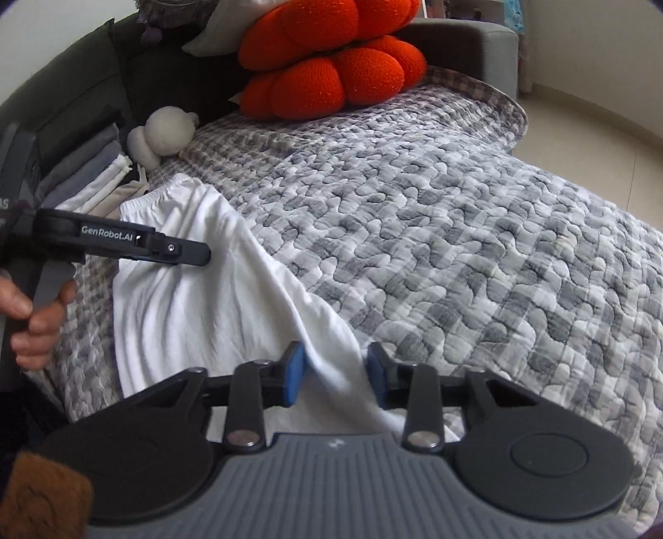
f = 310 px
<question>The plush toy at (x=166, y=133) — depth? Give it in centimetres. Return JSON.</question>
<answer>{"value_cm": 48.1}</answer>
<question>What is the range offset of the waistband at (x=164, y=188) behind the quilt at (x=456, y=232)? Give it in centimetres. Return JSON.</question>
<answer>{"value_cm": 12.0}</answer>
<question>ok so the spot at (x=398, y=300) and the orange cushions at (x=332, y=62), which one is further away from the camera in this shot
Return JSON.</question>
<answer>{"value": "orange cushions at (x=332, y=62)"}</answer>
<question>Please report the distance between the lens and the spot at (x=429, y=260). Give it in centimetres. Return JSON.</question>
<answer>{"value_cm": 20.3}</answer>
